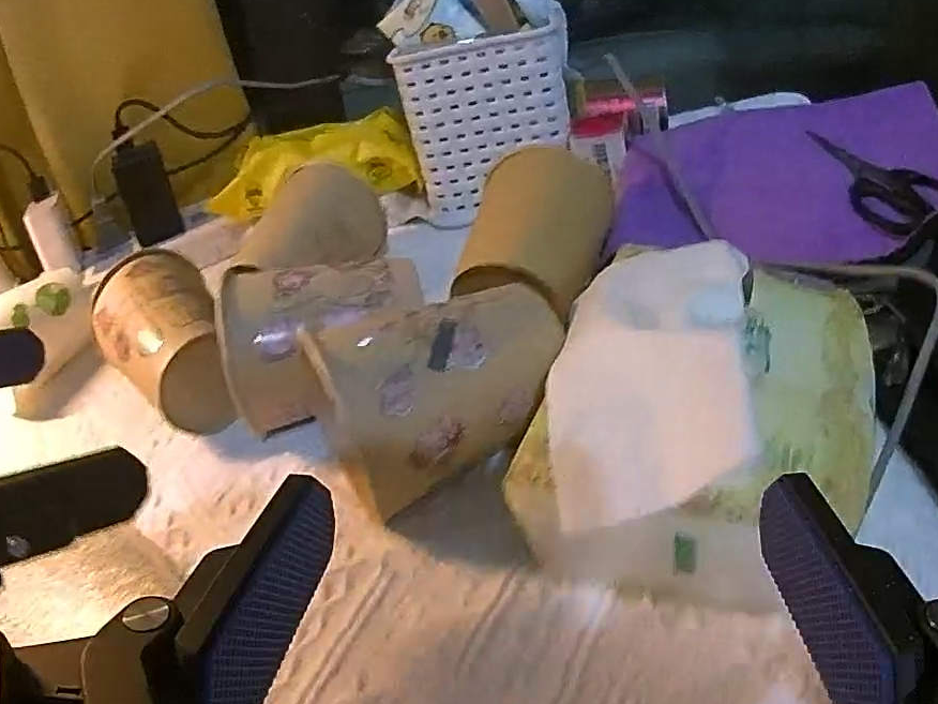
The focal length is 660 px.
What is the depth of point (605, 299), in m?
0.223
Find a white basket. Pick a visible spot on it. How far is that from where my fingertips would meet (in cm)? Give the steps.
Where the fingertips would meet: pixel (553, 481), depth ≈ 12.9 cm
White basket: pixel (474, 101), depth ≈ 36.8 cm
Forward = object depth - fingertip depth = 36.8 - 12.9 = 23.9 cm
Right of the fingertips ≈ -4.3 cm
Down from the fingertips ≈ -15.2 cm
Total distance = sqrt(forward^2 + right^2 + down^2) = sqrt(23.9^2 + (-4.3)^2 + (-15.2)^2) = 28.6 cm
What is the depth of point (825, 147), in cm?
34.3
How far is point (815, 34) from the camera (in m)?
0.692
